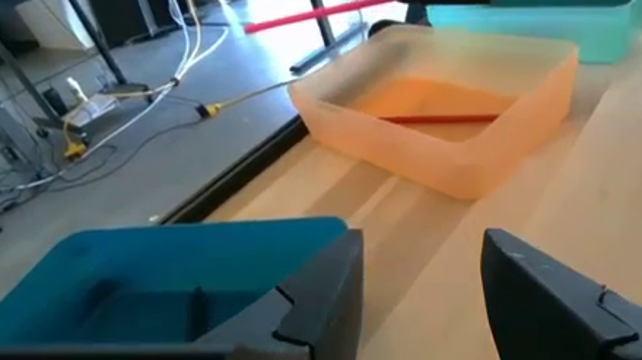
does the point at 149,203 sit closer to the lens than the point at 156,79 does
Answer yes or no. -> yes
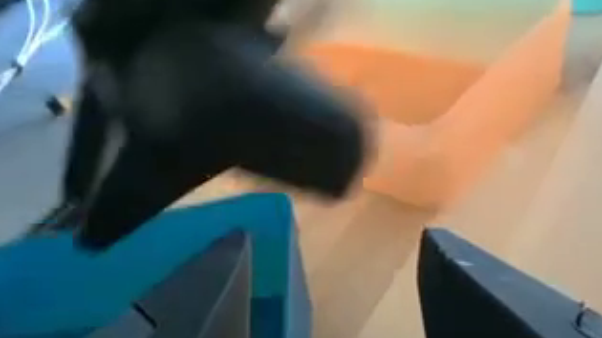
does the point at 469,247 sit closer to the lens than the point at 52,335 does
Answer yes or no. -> yes
